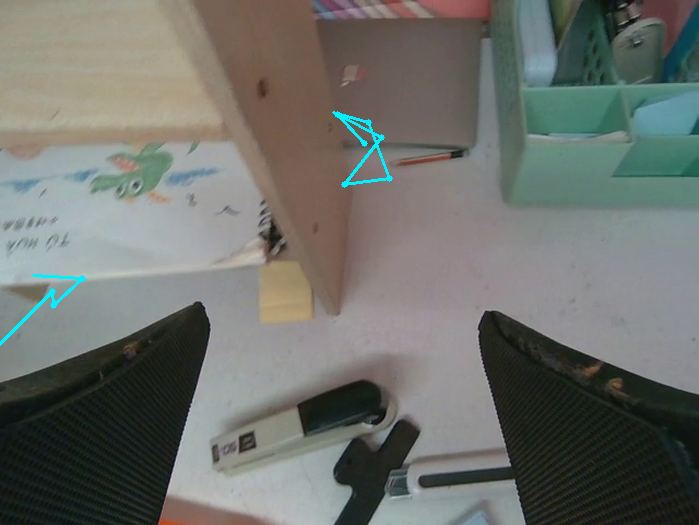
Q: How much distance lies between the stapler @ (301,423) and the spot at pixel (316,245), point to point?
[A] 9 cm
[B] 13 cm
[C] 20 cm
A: B
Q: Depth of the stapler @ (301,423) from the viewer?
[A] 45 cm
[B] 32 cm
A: B
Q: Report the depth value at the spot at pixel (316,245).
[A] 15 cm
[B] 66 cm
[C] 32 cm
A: C
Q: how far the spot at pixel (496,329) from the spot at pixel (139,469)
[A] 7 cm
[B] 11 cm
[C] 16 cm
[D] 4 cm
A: B
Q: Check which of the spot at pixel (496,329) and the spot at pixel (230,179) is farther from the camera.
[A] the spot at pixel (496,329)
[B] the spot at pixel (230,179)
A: B
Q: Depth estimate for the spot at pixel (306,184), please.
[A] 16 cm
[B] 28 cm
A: B
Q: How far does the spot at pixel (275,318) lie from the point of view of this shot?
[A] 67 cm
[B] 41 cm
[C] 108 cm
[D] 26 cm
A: B
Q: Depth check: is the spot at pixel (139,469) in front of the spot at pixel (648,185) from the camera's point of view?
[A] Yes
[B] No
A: A
